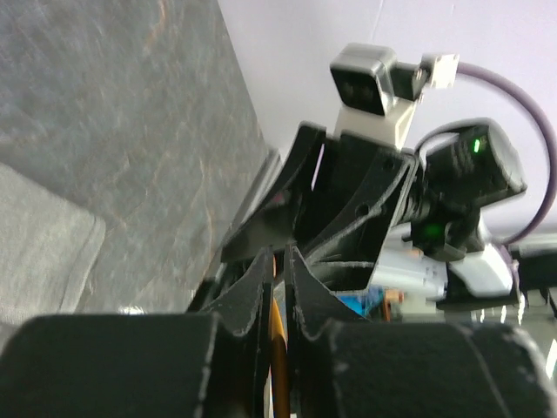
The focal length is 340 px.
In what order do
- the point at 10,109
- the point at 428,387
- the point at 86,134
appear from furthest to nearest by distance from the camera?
the point at 86,134 > the point at 10,109 > the point at 428,387

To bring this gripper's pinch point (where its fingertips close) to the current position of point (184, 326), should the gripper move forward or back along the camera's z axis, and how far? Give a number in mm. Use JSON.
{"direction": "back", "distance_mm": 115}

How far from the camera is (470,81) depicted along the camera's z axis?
23.25 inches

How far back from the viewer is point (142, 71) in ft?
1.236

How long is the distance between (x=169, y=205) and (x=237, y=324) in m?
0.355

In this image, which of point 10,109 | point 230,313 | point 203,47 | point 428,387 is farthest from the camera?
point 203,47

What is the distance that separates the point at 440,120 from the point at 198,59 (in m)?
0.450

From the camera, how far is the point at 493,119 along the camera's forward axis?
624 mm

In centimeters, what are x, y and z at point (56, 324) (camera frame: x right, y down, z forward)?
(-2.3, 1.1, 3.4)

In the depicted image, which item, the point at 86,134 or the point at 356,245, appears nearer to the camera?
the point at 356,245

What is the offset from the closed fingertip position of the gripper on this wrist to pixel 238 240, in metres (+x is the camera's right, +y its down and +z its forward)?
(-0.030, 0.003, 0.089)

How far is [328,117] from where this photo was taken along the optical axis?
0.686m

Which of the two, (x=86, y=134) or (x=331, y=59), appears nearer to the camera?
(x=86, y=134)

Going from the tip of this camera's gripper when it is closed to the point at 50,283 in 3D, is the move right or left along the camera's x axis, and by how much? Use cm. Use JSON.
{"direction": "left", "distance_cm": 16.4}

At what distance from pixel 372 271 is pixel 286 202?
0.079 metres

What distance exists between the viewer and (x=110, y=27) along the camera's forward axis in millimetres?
340

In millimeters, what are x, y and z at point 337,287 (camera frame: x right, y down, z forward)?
(37, 54, 236)

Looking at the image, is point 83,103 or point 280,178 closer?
point 280,178

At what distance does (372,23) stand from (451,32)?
5.03 inches

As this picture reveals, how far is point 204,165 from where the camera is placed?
1.583 ft

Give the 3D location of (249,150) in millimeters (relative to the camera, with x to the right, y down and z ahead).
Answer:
(-63, -111, 629)

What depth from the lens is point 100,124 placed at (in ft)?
1.040

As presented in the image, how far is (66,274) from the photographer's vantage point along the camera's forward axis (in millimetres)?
249

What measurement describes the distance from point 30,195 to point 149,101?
191mm

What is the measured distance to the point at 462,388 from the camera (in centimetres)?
3.0

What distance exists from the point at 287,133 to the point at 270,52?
0.165 metres

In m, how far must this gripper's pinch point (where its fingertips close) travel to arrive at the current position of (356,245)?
0.105
